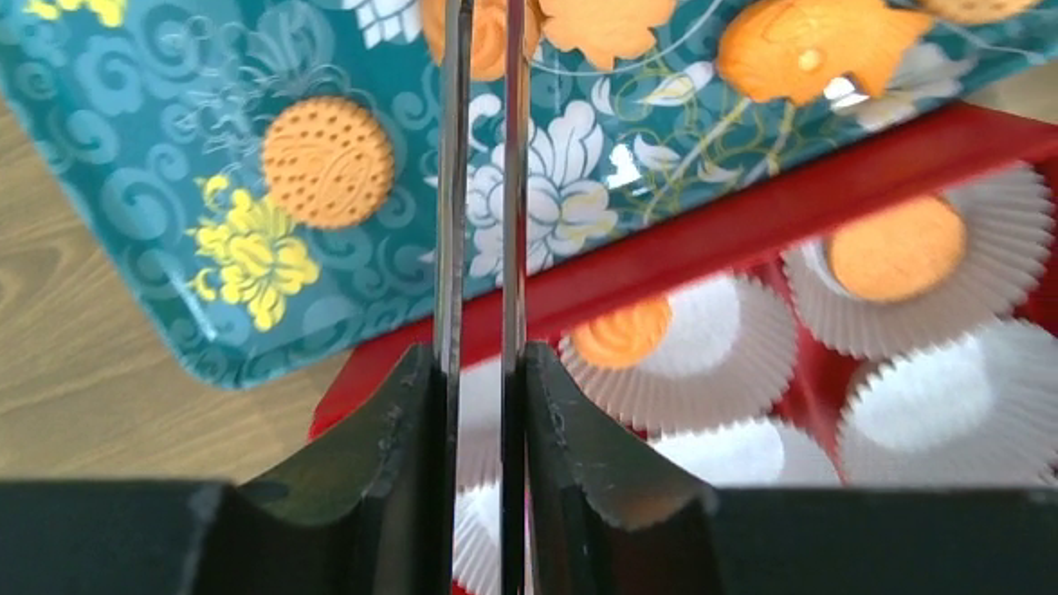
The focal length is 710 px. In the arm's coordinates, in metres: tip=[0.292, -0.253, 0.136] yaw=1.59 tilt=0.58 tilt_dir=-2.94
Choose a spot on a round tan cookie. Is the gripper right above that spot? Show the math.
Round tan cookie: at (327, 152)
Where the gripper would land: (522, 221)
Offset right in the picture ≈ -0.068 m
Offset up in the picture ≈ 0.027 m
Picture right, in the arm's axes = (cos(yaw), sin(yaw)) = (cos(1.59), sin(1.59)) = (-0.019, 1.000)
Picture up, in the arm's axes = (-sin(yaw), cos(yaw)) = (-1.000, -0.019)
Move = offset right × picture right + offset up × picture up = -0.068 × (-0.019, 1.000) + 0.027 × (-1.000, -0.019) = (-0.026, -0.069) m
Goal = tip + move = (0.292, -0.253) + (-0.026, -0.069) = (0.266, -0.322) m
Distance to move = √((-0.026)² + (-0.069)²) = 0.074 m
Lined up (within 0.02 m)? 0.074 ≥ 0.02, so no
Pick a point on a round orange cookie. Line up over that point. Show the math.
Round orange cookie: at (891, 255)
Where the gripper would land: (522, 221)
Offset right in the picture ≈ 0.129 m
Offset up in the picture ≈ -0.007 m
Picture right, in the arm's axes = (cos(yaw), sin(yaw)) = (cos(1.59), sin(1.59)) = (-0.019, 1.000)
Picture up, in the arm's axes = (-sin(yaw), cos(yaw)) = (-1.000, -0.019)
Move = offset right × picture right + offset up × picture up = 0.129 × (-0.019, 1.000) + (-0.007) × (-1.000, -0.019) = (0.005, 0.129) m
Goal = tip + move = (0.292, -0.253) + (0.005, 0.129) = (0.297, -0.124) m
Distance to move = √(0.005² + 0.129²) = 0.129 m
Lined up already (within 0.02 m)? 0.129 ≥ 0.02, so no
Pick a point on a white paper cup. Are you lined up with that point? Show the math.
White paper cup: at (1004, 206)
Where the gripper would land: (522, 221)
Offset right in the picture ≈ 0.157 m
Offset up in the picture ≈ 0.012 m
Picture right, in the arm's axes = (cos(yaw), sin(yaw)) = (cos(1.59), sin(1.59)) = (-0.019, 1.000)
Picture up, in the arm's axes = (-sin(yaw), cos(yaw)) = (-1.000, -0.019)
Move = offset right × picture right + offset up × picture up = 0.157 × (-0.019, 1.000) + 0.012 × (-1.000, -0.019) = (-0.015, 0.157) m
Goal = tip + move = (0.292, -0.253) + (-0.015, 0.157) = (0.277, -0.096) m
Distance to move = √((-0.015)² + 0.157²) = 0.158 m
Lined up (within 0.02 m)? 0.158 ≥ 0.02, so no
